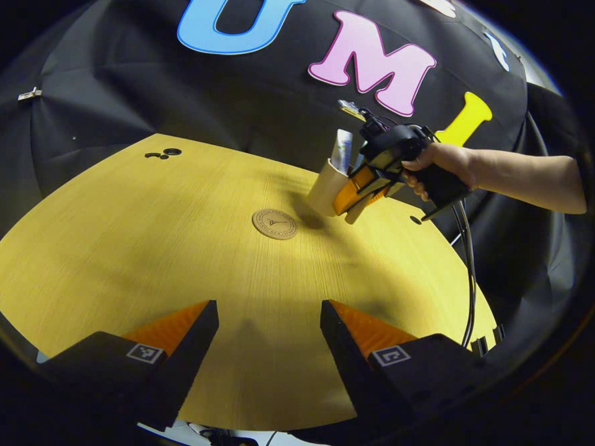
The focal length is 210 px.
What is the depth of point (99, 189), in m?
0.294
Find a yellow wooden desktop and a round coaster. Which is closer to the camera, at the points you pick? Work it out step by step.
Yellow wooden desktop: at (147, 252), depth ≈ 23.9 cm
Round coaster: at (275, 224), depth ≈ 38.3 cm
Comparison: 23.9 < 38.3
Closer: yellow wooden desktop
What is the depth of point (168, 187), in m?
0.373
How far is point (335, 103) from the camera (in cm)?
50.0
